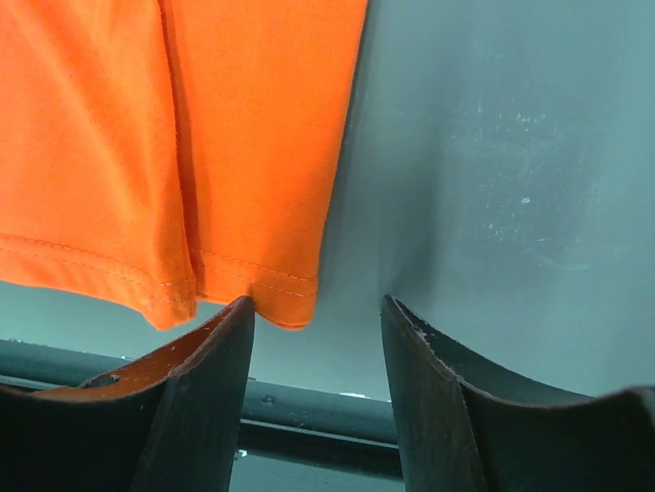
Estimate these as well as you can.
**From the camera, how far is the spot at pixel 397,17? A rough figure will do. Tell me briefly.**
Estimated at 12 cm.

**checking depth order, the spot at pixel 516,83 or the spot at pixel 205,246 nearer the camera? Tell me briefly.**
The spot at pixel 516,83.

**what is distance of the spot at pixel 17,214 to the camera
A rough figure will do. Tell me briefly.**
About 16 cm from the camera.

**quick check: the spot at pixel 570,71 or the spot at pixel 472,344 closer to cam? Tell me briefly.**
Going with the spot at pixel 570,71.

**Estimate the camera's range to the spot at pixel 490,60. A rough figure will do. Tell me briefly.**
It's roughly 12 cm from the lens.

**What distance separates the spot at pixel 205,246 from the spot at pixel 397,17? A rough figure will do. Tell me briefly.**
About 10 cm apart.

**What is the distance between the spot at pixel 17,214 and the spot at pixel 472,344, measured point to point? A rough figure will do. Tell me briefly.**
Straight line: 18 cm.

